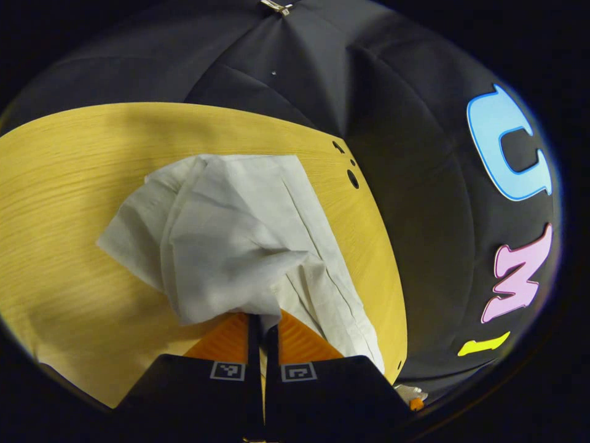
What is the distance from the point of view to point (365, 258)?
340 millimetres

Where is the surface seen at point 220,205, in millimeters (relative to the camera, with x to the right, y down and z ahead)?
(-52, -13, 131)

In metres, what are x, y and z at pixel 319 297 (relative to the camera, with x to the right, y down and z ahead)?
(0.026, 0.084, 0.179)

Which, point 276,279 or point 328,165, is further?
point 328,165

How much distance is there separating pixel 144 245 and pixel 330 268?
0.616 ft

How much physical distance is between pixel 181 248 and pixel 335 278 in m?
0.173

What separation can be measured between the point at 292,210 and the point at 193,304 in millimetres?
141

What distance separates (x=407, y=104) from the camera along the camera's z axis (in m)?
0.329

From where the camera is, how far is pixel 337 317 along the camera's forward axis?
7.50 inches

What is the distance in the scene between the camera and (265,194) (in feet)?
0.593

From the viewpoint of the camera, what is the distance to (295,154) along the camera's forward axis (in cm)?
27.9

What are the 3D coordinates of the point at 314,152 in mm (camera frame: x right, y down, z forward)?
(38, -142, 337)

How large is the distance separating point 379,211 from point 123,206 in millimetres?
574

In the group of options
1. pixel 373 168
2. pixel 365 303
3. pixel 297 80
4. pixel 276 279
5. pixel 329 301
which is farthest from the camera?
pixel 373 168

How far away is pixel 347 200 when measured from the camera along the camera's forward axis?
36.5 cm

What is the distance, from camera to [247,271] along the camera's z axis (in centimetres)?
12.4

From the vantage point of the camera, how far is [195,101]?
33.1 centimetres

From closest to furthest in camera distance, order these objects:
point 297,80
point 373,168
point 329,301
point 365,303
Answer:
point 329,301, point 365,303, point 297,80, point 373,168

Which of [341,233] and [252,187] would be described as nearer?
[252,187]

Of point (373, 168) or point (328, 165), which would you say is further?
point (373, 168)

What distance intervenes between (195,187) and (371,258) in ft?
1.124

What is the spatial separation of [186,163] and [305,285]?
155 millimetres

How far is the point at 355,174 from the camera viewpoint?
18.98 inches
